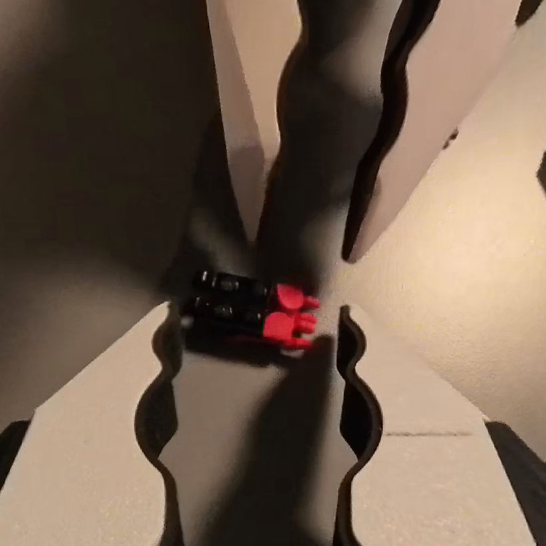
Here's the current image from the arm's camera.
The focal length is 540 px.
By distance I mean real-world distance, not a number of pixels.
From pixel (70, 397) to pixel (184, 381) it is 53 mm.
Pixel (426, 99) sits 134 mm from the camera.
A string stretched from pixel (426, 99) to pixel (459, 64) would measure 10 mm.
